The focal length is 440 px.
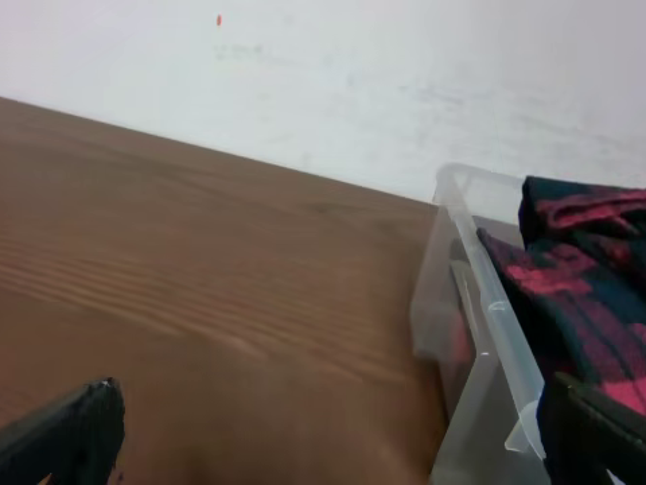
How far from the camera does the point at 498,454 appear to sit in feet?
0.65

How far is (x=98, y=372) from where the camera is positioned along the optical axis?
11.00 inches

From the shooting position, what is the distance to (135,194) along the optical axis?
47.3 cm

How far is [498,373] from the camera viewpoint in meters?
0.18

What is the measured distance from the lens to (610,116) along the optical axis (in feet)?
1.75

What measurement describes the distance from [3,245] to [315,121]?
377 millimetres

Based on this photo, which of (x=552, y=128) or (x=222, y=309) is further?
(x=552, y=128)

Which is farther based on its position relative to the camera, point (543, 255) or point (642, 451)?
point (543, 255)

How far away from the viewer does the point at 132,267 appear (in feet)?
1.22

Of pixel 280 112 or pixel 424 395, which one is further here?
pixel 280 112

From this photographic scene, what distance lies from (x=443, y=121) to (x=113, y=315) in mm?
444

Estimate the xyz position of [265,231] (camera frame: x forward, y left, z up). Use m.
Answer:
(0.471, 0.062, 0.012)

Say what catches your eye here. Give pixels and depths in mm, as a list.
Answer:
- white wall [427, 68]: 531 mm
- plaid [642, 297]: 211 mm

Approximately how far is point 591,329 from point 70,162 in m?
0.53

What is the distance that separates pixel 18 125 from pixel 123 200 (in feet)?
0.73

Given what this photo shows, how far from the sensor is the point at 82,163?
1.655 feet

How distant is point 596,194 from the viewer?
258mm

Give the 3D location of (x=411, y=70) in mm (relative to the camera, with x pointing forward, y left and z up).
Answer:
(534, -108, 210)
